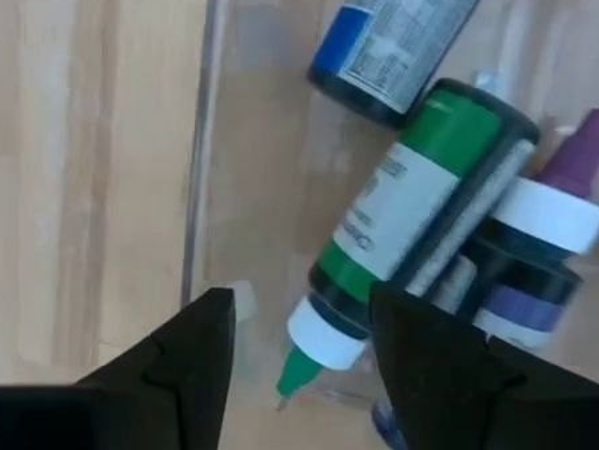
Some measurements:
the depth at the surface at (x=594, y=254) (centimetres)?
About 14.5 centimetres
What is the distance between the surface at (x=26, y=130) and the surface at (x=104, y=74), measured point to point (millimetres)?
About 43 millimetres
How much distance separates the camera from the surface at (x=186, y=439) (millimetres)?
About 62 millimetres
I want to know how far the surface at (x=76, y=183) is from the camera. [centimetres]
About 16.8 centimetres
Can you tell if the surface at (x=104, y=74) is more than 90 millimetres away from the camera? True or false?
True
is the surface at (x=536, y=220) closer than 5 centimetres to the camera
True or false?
False
